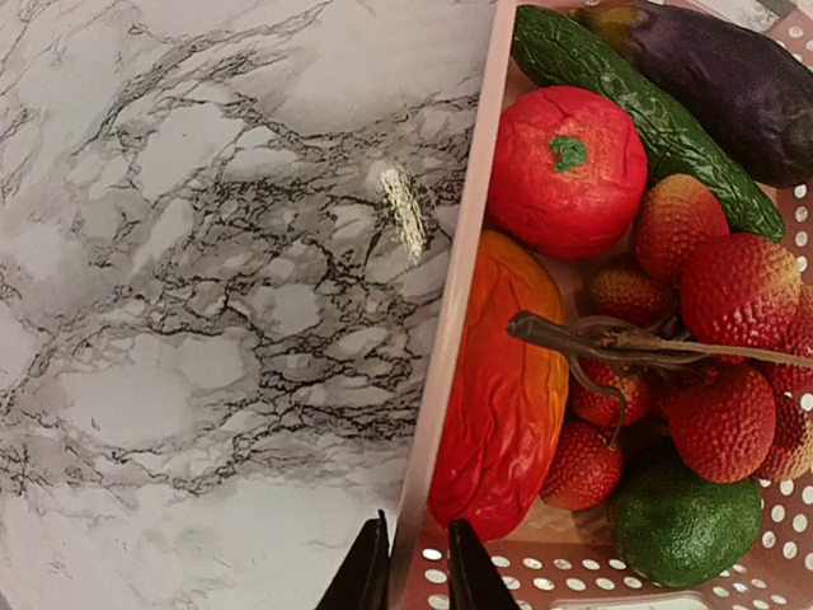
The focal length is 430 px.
Q1. Turn this picture upside down. Is the cucumber at 648,115 then on the left or right of the orange-red pepper at 502,395?
A1. left

Q2. Sweeping across the image from its right edge, which of the red tomato at 565,172 or the dark eggplant at 737,76 would the gripper draw level with first?
A2. the dark eggplant

Q3. If something struck the brown stem at 610,341 on its left as seen in the photo, would the brown stem at 610,341 move toward the edge or the middle of the frame?
A3. the edge

Q4. Suppose the dark eggplant at 737,76 slid a tiny bit right within the picture. Would its on-screen distance from the orange-red pepper at 502,395 grow?
A4. yes

Q5. If the picture were flipped upside down, would the brown stem at 610,341 be above the red tomato at 565,172?
A5. yes

